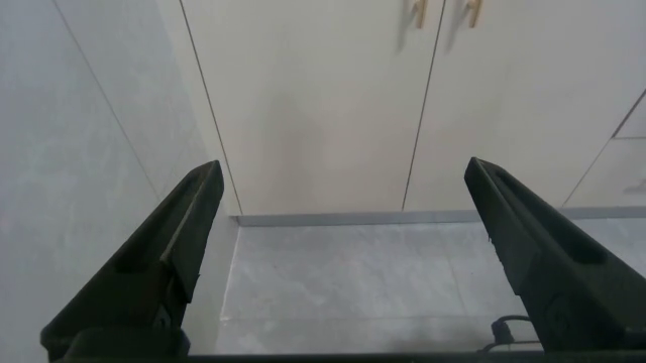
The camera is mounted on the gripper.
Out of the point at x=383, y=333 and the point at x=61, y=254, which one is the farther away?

The point at x=383, y=333.

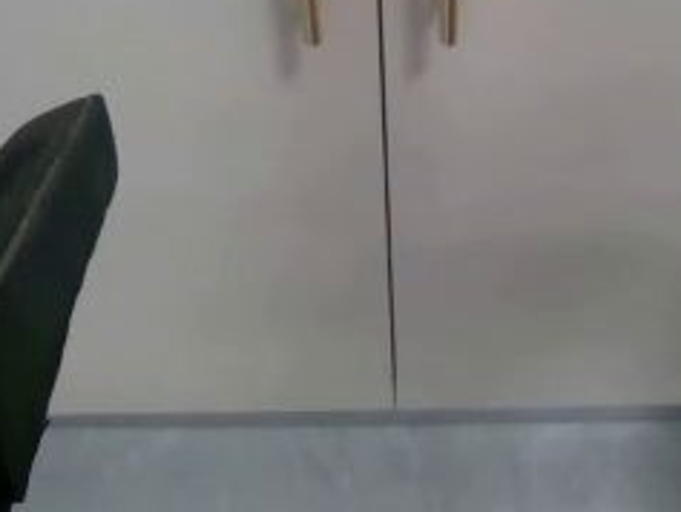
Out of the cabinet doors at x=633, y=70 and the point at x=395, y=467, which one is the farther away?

The point at x=395, y=467.

